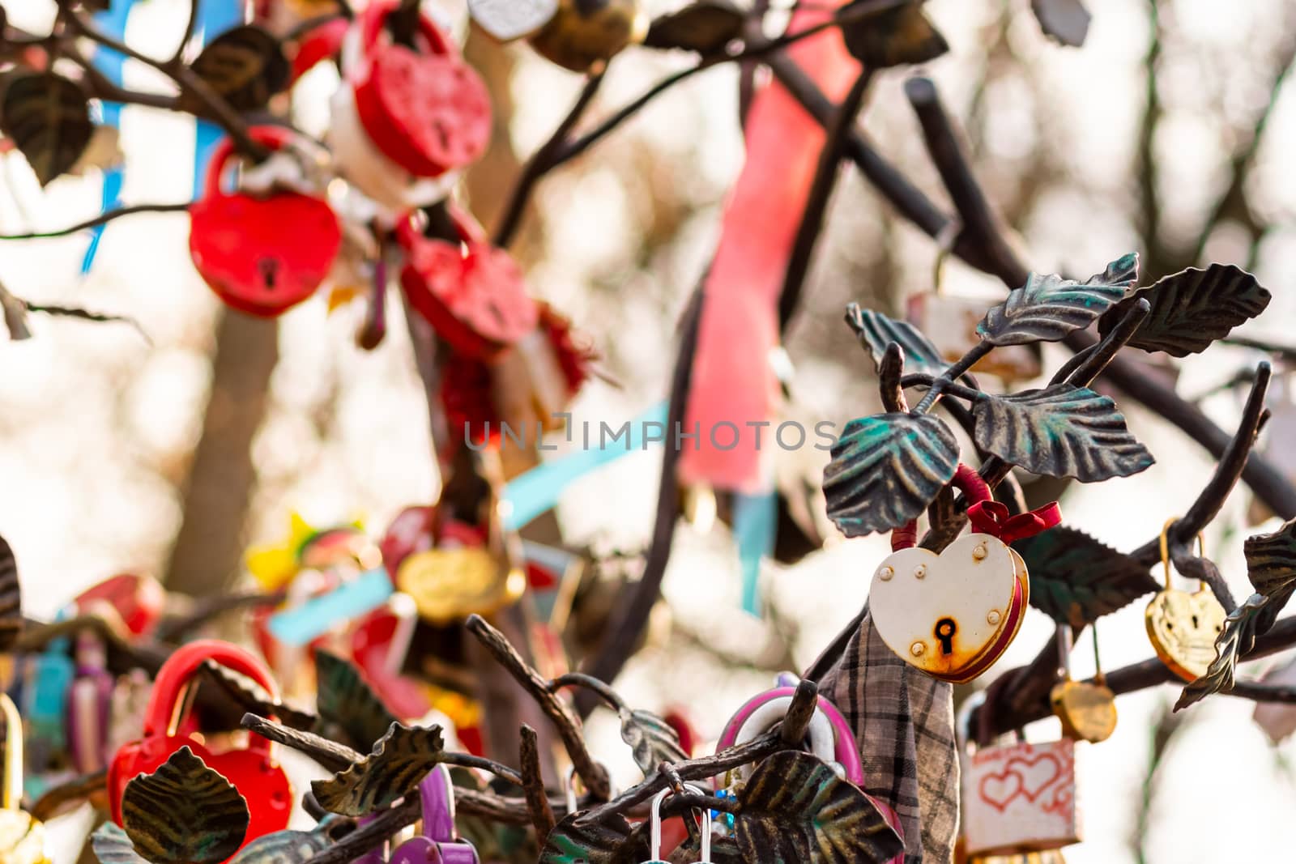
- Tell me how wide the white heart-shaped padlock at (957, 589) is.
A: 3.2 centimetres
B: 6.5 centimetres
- B
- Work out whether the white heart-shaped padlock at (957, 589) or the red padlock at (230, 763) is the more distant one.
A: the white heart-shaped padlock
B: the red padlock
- B
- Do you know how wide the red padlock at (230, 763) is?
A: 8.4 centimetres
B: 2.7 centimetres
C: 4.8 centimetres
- A
